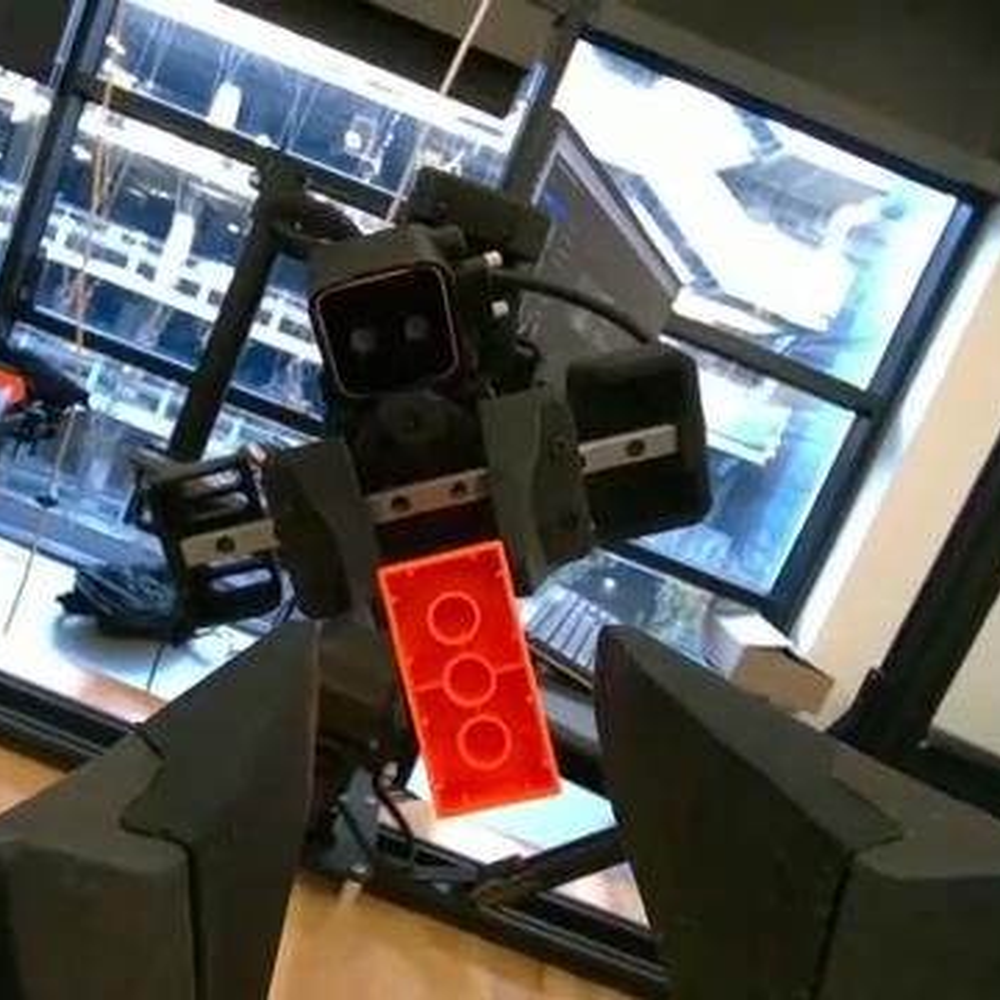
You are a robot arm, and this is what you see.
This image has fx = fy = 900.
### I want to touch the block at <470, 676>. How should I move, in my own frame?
right by 15 millimetres, then down by 72 millimetres, then forward by 120 millimetres

